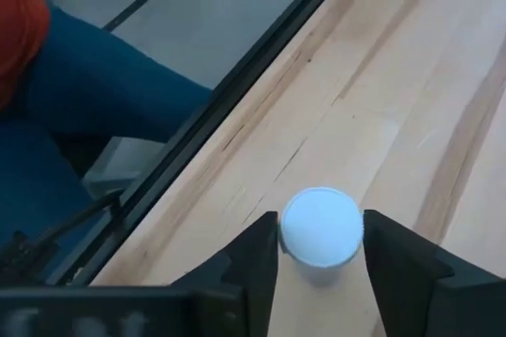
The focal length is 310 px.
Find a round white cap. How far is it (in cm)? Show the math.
Pixel: (322, 216)
Endpoints: (280, 227), (363, 227)
Size in pixels = 363 - 280 = 83 px
Physical size: about 2.6 cm
Distance from the camera = focal length * physical size / size in pixels = 310 * 2.6 / 83 = 9.7 cm
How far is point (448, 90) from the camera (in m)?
0.189
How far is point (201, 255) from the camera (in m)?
0.155
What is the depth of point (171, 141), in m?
0.188
